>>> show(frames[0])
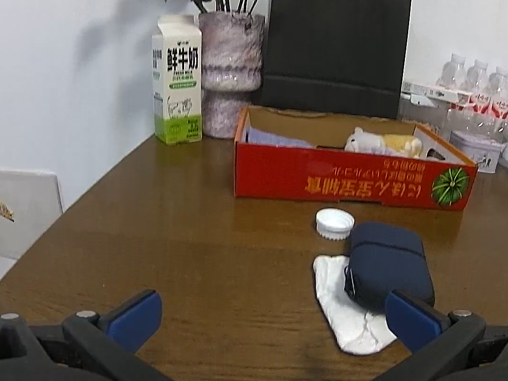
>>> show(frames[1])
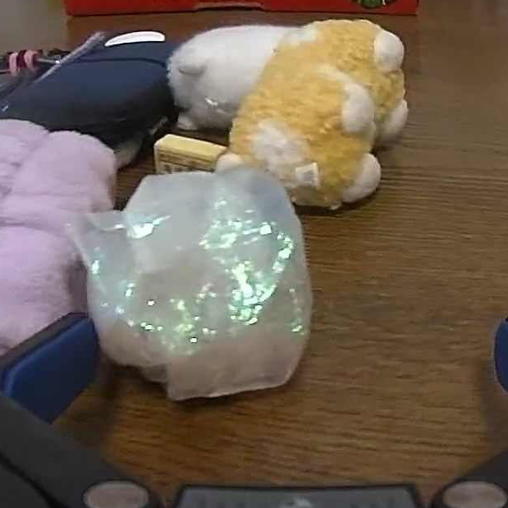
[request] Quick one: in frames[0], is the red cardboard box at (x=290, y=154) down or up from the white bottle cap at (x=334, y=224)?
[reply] up
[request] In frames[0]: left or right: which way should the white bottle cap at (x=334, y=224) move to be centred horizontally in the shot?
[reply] left
